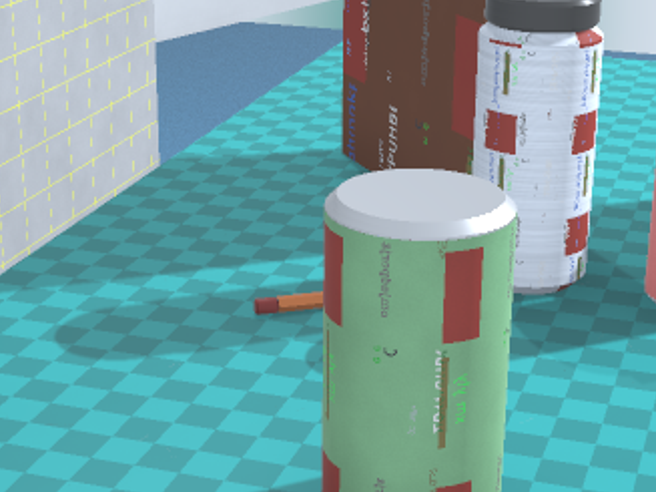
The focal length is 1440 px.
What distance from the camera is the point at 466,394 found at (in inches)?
19.23

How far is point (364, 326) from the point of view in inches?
18.98

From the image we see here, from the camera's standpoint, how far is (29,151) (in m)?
1.16

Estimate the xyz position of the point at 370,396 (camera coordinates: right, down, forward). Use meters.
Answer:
(0.014, 0.051, 0.489)

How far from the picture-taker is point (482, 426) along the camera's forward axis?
498mm

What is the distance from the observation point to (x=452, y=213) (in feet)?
1.56

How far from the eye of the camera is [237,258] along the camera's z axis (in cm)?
77.5

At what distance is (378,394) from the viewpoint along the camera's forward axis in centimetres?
48.8

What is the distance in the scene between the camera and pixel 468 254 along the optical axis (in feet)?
1.54

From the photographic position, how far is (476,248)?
47.0cm
